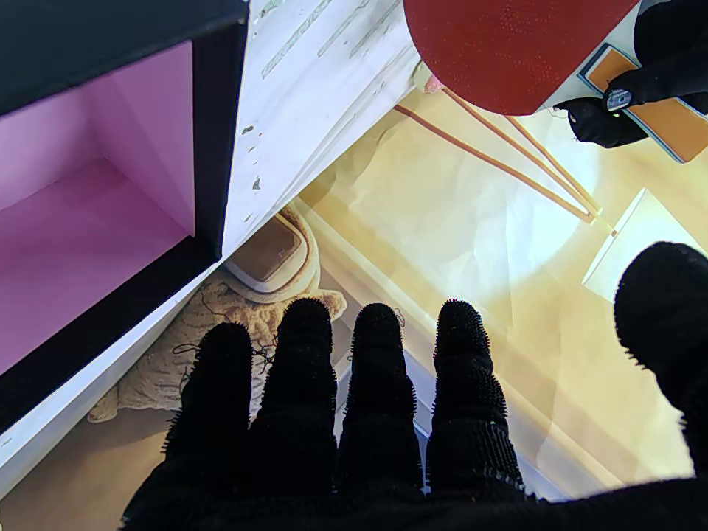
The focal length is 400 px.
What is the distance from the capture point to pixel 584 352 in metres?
0.57

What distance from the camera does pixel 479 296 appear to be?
574mm

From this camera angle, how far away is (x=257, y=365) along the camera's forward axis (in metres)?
0.52

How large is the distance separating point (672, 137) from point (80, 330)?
0.38 m

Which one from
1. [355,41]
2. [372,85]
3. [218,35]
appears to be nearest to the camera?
[218,35]

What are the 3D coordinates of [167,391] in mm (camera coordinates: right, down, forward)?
(-227, 154, 498)

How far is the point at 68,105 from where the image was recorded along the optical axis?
159 mm

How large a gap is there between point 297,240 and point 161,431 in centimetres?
28.9

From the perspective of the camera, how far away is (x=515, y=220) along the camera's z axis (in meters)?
0.62

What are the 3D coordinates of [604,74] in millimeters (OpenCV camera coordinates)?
(169, -129, 264)

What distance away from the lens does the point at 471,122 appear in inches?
26.04

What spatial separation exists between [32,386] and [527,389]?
1.786 ft

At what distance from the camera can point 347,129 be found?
48.5cm

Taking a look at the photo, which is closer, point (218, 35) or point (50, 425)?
point (218, 35)

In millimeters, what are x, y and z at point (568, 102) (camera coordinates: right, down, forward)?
(162, -122, 296)

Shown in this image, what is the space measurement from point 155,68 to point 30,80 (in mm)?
64

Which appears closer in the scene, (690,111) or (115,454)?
(690,111)

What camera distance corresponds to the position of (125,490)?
0.47 metres

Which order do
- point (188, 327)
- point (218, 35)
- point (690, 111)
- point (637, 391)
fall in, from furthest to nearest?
1. point (637, 391)
2. point (188, 327)
3. point (690, 111)
4. point (218, 35)

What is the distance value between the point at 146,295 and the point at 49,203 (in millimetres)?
59

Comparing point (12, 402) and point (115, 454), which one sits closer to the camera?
point (12, 402)

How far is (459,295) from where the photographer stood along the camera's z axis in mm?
570

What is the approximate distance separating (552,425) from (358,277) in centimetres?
32.8
